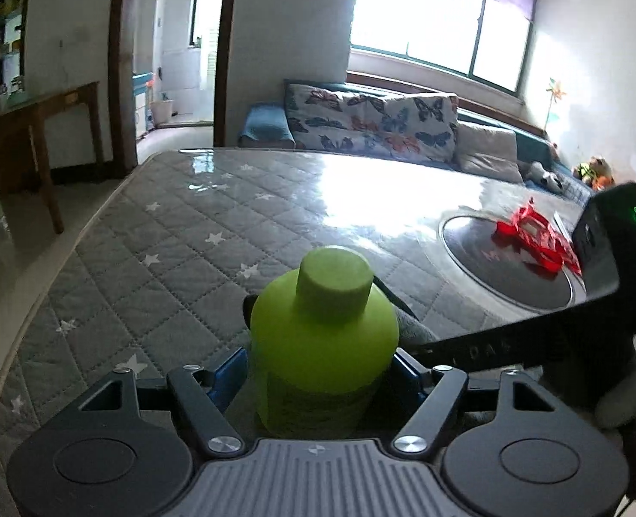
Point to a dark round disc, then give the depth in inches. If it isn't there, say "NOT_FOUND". x=480, y=270, 14 inches
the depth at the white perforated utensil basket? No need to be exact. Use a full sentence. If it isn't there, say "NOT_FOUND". NOT_FOUND
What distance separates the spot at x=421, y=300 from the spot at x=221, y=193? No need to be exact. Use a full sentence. A straight line from the spot at x=421, y=300 to the spot at x=221, y=193 would be 12 inches long.
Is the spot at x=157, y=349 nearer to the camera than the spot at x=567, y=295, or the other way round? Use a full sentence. Out of the spot at x=567, y=295 and the spot at x=157, y=349, closest to the camera is the spot at x=157, y=349.
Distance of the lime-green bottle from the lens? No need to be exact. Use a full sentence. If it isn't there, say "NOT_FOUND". The lime-green bottle sits 4 inches from the camera.
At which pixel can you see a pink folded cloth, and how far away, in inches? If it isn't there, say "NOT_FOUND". NOT_FOUND
